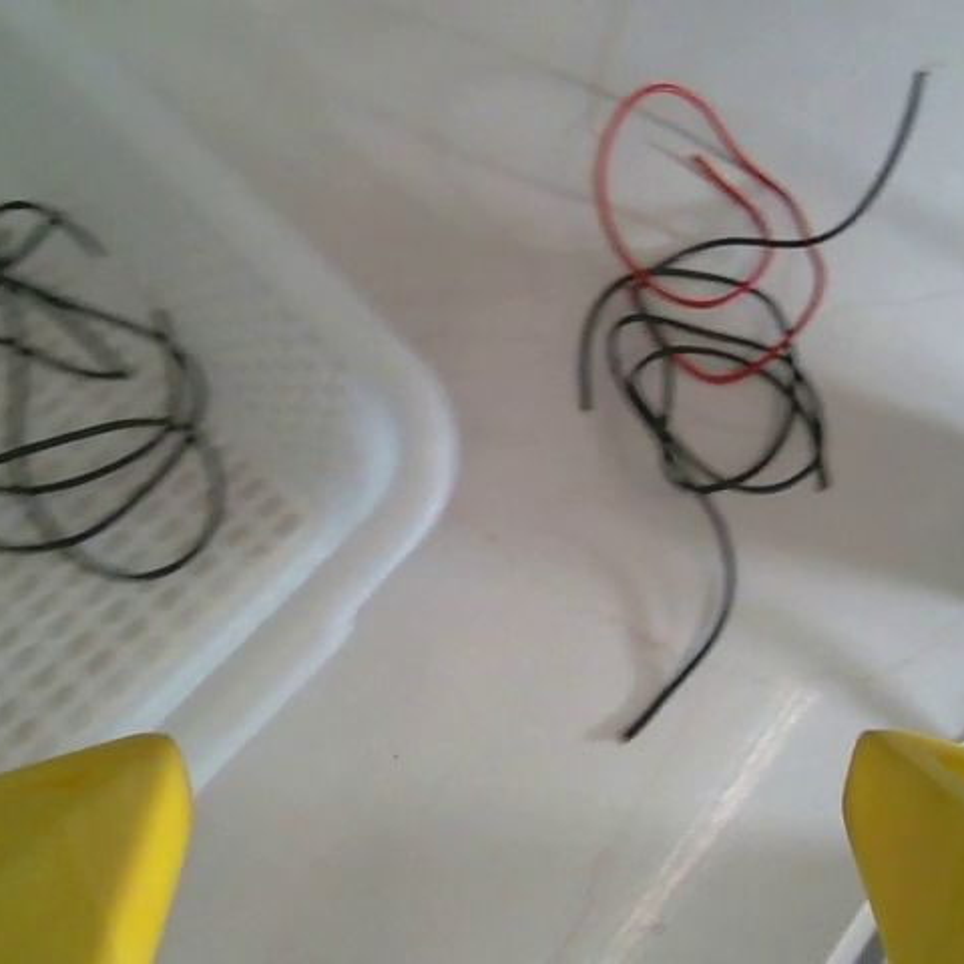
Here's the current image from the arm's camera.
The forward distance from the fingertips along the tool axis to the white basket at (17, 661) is 146 millimeters.
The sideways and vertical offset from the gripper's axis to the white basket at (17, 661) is 170 millimeters to the left and 101 millimeters down.
